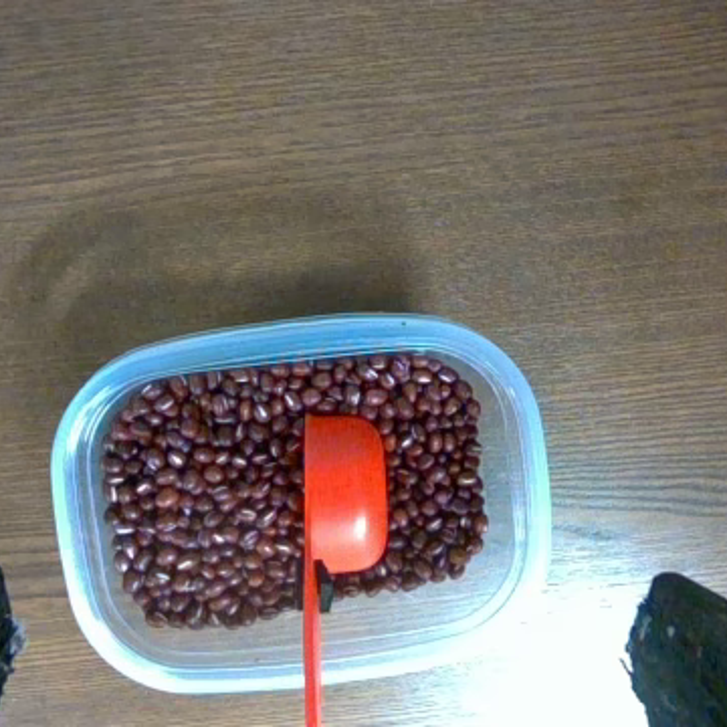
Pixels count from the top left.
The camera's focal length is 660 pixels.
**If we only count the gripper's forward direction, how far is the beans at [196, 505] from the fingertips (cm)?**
About 11.2cm

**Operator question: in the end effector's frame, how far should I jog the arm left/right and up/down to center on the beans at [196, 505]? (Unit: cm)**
Left: 4.7cm, then down: 6.7cm

